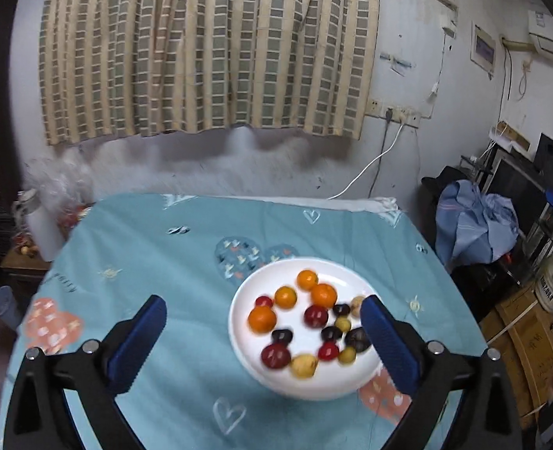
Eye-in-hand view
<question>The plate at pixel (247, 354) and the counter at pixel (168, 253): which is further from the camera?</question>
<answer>The counter.</answer>
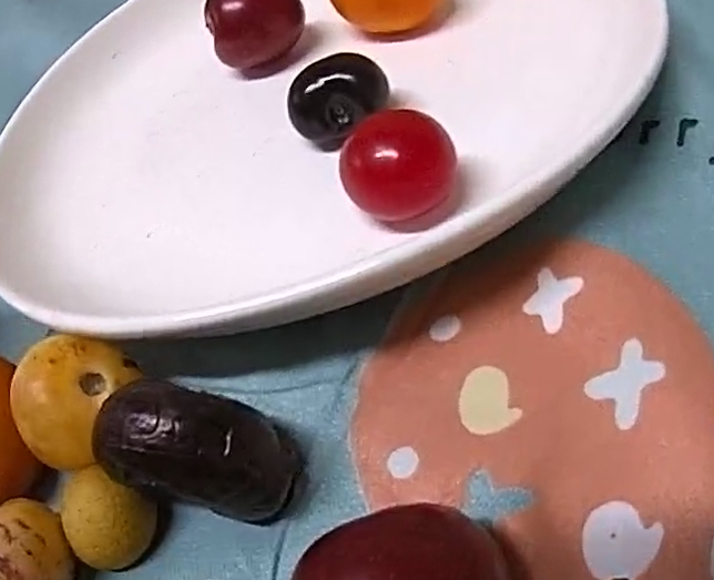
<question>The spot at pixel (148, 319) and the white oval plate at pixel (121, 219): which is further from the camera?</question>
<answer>The white oval plate at pixel (121, 219).</answer>
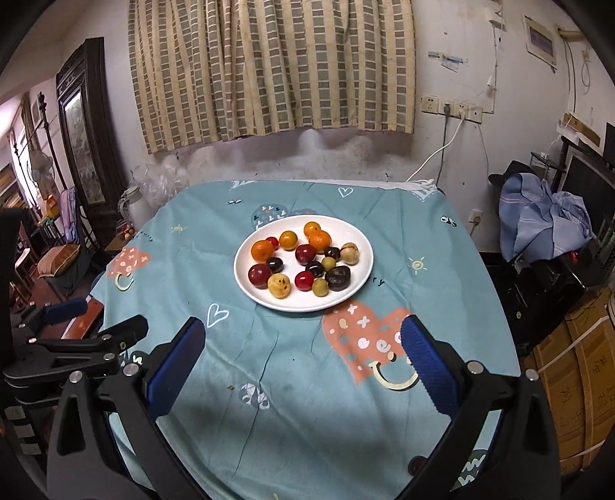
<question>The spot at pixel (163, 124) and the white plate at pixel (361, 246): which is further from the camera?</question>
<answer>The spot at pixel (163, 124).</answer>
